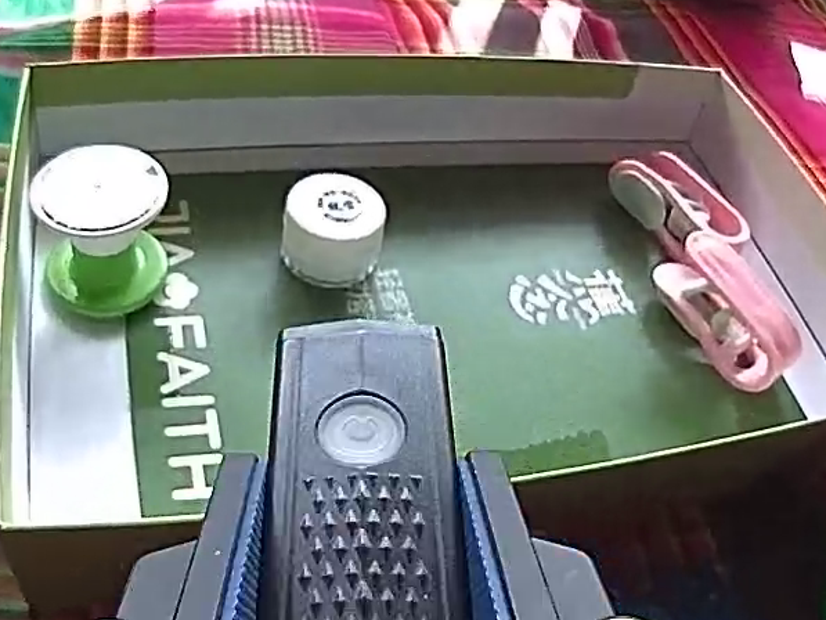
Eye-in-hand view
1. In the camera's view, which way would the green-and-white spool need to slide to line up with the white cap seen at (334, 224): right or left?
Right.
2. If you stood opposite the camera facing the lens, which side is the green-and-white spool on, right or left?
Right.
3. Which thirds line could the green box seen at (65, 536) reach without crossing the centre of the frame: right or left?
Left.
